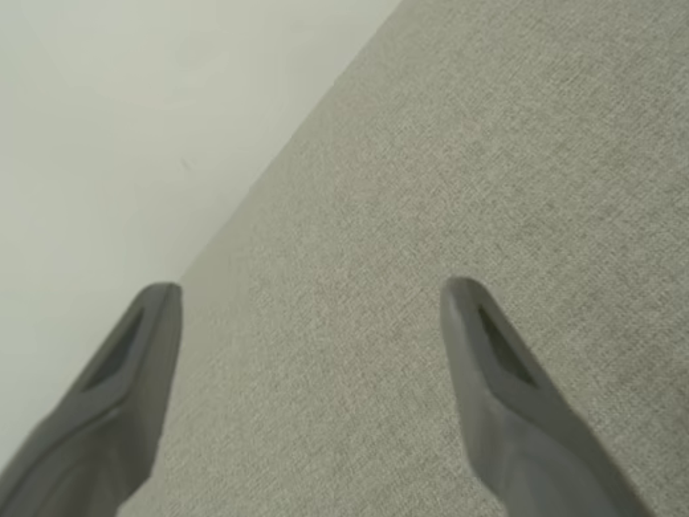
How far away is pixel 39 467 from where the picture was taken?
0.071 meters

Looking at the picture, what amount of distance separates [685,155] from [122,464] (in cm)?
16.4

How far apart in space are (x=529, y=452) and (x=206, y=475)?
22.8 cm

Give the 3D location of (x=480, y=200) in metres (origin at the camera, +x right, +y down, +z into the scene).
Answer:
(0.047, -0.020, 0.231)

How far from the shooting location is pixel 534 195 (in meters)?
0.212

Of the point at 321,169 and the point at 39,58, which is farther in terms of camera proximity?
the point at 39,58

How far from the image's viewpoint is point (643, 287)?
171 mm

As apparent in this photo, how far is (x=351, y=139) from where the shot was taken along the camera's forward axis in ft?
1.093

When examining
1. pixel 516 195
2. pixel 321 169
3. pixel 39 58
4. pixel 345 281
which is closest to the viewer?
pixel 516 195

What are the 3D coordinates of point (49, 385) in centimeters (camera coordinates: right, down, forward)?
(-35.3, 15.2, 77.0)

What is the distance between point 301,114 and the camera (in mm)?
646

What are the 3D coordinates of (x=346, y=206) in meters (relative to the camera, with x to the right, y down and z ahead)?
(0.000, -0.024, 0.299)

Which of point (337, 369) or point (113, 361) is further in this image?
point (337, 369)

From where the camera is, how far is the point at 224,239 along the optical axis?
0.413m

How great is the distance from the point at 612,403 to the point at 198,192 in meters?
0.564

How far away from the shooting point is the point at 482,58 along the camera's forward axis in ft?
0.904

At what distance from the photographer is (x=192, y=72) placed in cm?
59.9

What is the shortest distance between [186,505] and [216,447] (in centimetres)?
2.7

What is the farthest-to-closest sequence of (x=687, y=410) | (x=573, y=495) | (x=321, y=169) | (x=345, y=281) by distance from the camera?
(x=321, y=169)
(x=345, y=281)
(x=687, y=410)
(x=573, y=495)

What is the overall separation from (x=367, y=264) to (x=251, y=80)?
404 millimetres

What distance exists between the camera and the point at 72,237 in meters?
0.671

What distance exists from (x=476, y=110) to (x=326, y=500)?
0.512 feet

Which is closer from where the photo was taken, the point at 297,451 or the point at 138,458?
the point at 138,458
